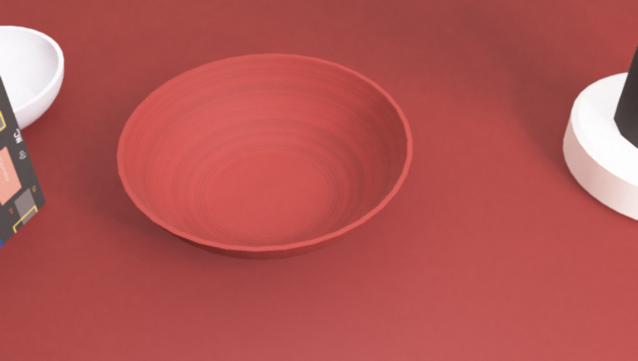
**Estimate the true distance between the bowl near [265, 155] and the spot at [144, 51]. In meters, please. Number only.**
0.170

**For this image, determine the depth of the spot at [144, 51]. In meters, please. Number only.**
0.650

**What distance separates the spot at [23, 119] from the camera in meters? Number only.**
0.545

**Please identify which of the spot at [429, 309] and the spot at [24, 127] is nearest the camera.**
spot at [429, 309]

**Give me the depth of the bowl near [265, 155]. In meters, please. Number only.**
0.553

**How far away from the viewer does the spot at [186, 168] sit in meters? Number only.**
0.532

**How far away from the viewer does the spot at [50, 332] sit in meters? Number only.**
0.452

